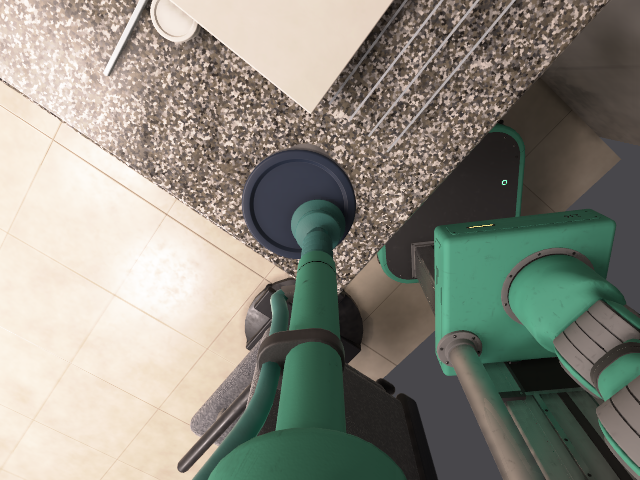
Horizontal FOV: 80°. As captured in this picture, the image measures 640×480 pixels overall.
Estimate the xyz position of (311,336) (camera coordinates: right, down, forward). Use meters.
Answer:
(-0.003, 0.029, 0.117)

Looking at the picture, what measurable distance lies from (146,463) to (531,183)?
97.91 inches

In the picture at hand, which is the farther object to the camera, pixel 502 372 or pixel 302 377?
pixel 502 372

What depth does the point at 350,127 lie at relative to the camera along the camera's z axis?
59.5 centimetres

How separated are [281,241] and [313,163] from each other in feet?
0.173

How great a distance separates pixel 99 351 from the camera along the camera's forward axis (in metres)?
1.898

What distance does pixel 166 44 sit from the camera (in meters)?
0.552

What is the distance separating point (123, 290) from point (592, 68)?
6.349 feet

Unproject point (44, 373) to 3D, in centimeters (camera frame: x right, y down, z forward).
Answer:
(-140.6, 68.1, 195.6)

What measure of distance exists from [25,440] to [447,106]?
276.0 centimetres

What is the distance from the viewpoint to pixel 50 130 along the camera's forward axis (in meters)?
1.479

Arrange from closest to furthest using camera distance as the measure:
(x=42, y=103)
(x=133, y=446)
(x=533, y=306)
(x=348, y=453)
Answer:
(x=348, y=453)
(x=42, y=103)
(x=533, y=306)
(x=133, y=446)

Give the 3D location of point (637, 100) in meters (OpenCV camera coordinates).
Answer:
(0.867, -0.381, 1.047)

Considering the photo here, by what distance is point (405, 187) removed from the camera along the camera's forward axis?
0.631m

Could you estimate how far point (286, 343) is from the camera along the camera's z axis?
0.384 ft

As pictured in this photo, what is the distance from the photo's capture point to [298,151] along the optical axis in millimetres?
215

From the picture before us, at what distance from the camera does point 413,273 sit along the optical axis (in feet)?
4.614

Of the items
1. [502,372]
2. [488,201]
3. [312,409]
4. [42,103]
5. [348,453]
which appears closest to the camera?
[348,453]

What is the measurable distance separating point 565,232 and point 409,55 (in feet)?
1.367

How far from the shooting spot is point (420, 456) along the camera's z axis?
1054mm

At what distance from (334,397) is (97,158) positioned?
171.3cm

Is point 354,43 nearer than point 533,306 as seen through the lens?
Yes

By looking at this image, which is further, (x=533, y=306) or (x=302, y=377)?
(x=533, y=306)
